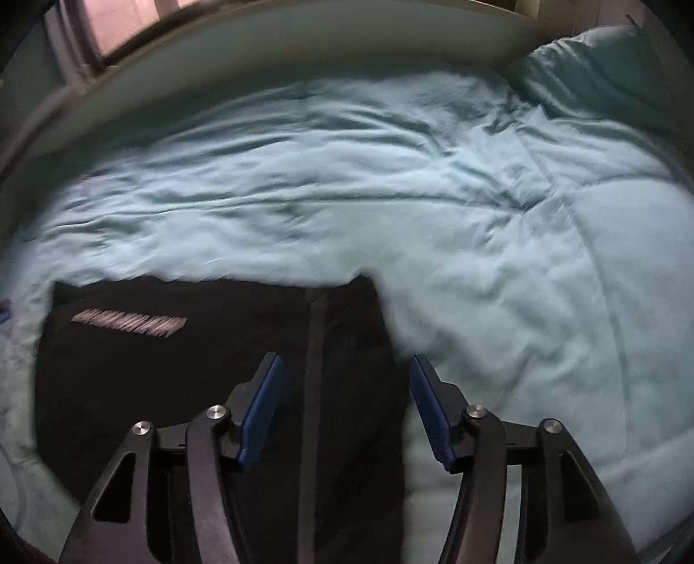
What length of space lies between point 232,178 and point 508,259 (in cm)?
40.0

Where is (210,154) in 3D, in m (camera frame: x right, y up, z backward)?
(-0.242, 0.229, -0.407)

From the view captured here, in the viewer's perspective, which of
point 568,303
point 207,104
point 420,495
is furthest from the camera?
point 207,104

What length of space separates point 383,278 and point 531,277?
16.4 cm

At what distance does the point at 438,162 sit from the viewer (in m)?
0.350

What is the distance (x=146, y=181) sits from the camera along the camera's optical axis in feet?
1.356

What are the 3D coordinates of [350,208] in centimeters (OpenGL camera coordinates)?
(0.4, 9.1, -32.9)

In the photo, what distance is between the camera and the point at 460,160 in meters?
0.345

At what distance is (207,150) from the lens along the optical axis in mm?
409

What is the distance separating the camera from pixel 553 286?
0.230 m

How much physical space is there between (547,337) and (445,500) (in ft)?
0.608

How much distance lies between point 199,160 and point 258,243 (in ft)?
0.804

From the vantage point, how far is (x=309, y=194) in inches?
13.68

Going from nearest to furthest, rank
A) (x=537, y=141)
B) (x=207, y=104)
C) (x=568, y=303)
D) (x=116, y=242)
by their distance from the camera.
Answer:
(x=568, y=303), (x=537, y=141), (x=116, y=242), (x=207, y=104)

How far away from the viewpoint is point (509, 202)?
0.986 feet

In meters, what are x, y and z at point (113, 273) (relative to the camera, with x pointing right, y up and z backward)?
(-0.383, 0.017, -0.329)

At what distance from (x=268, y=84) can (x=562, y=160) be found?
0.515 metres

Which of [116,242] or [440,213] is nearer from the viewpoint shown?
[440,213]

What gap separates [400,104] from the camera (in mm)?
372

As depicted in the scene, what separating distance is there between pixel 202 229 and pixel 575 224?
48.8 cm

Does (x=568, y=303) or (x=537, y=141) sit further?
(x=537, y=141)

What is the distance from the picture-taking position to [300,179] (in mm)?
360
